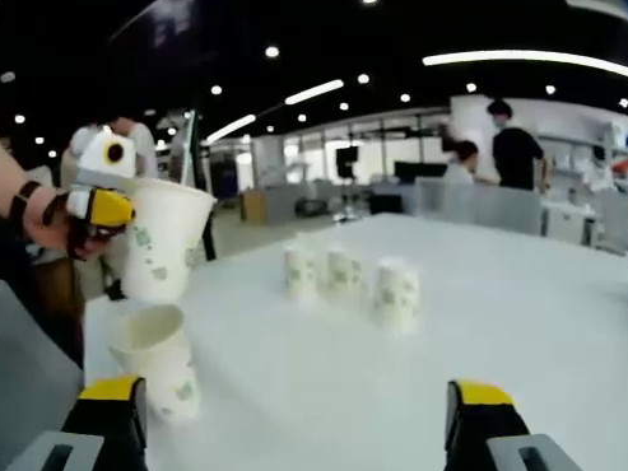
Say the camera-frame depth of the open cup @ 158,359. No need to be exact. 16 centimeters from the camera.
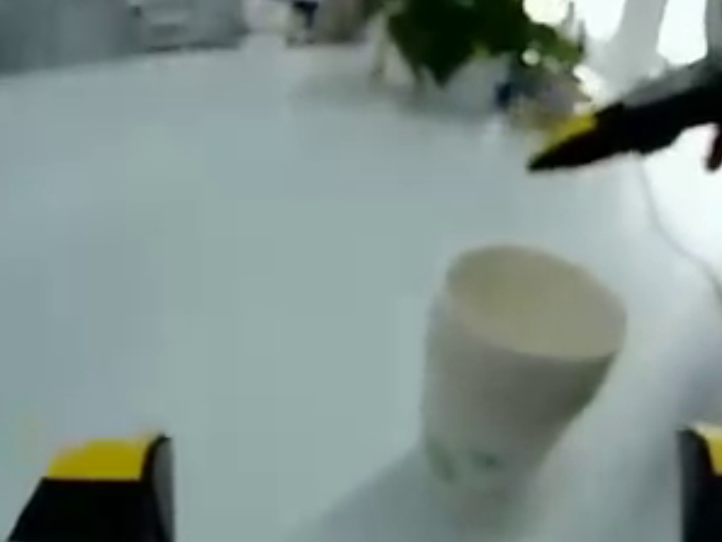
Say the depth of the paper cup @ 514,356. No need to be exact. 16 centimeters from the camera.
